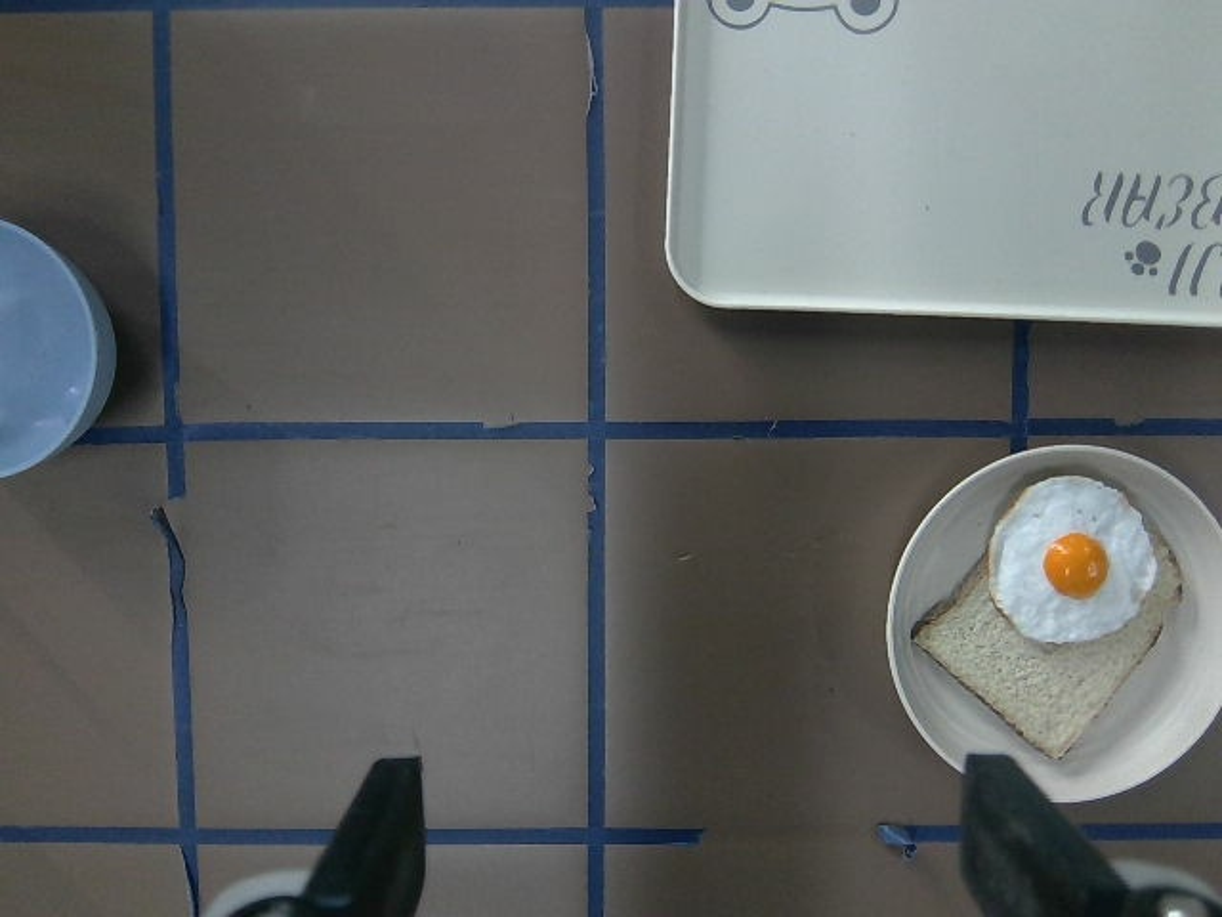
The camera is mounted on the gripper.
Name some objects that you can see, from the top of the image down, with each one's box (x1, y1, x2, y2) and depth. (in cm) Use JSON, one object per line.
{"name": "white tray", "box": [666, 0, 1222, 325], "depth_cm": 49.4}
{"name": "light blue bowl", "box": [0, 220, 116, 478], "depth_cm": 49.1}
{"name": "white plate", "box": [886, 445, 1222, 802], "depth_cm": 50.1}
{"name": "fried egg", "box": [989, 476, 1157, 644], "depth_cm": 47.8}
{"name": "bread slice", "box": [913, 533, 1182, 758], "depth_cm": 49.5}

